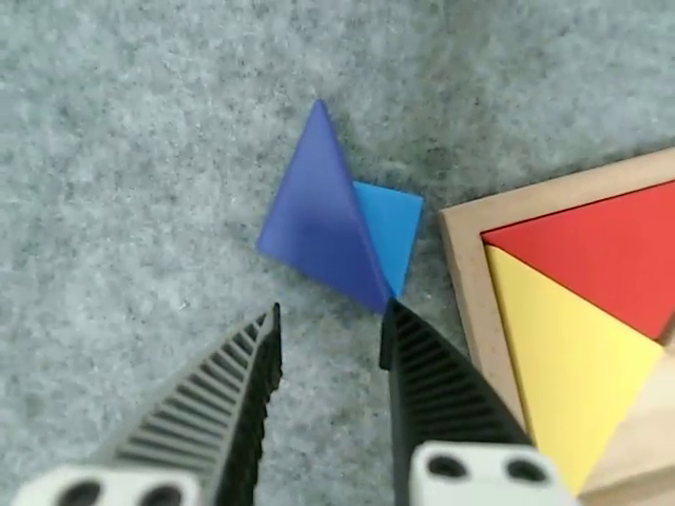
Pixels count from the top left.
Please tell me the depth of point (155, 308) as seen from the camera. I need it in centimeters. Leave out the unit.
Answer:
15.3
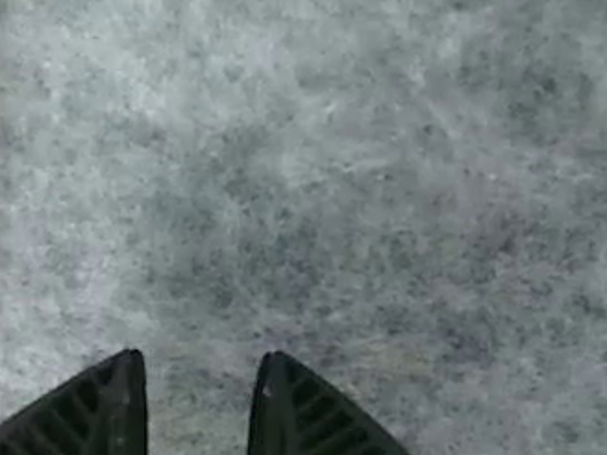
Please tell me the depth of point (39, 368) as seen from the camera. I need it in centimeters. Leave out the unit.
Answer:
13.6
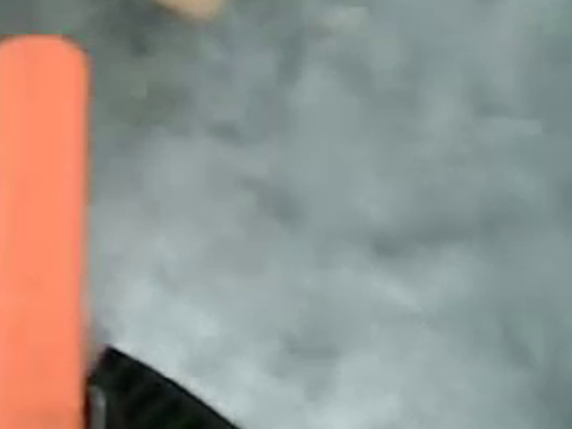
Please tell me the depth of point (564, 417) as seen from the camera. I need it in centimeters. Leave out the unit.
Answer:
18.3
